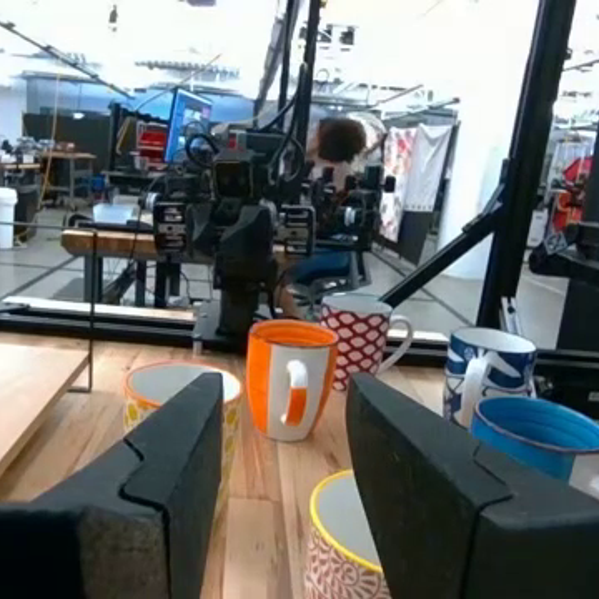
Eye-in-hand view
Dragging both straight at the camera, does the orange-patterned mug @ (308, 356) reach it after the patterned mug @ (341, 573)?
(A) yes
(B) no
(A)
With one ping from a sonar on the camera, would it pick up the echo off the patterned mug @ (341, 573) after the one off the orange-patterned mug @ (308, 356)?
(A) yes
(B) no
(B)
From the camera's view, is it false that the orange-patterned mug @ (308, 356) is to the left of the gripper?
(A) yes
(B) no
(A)
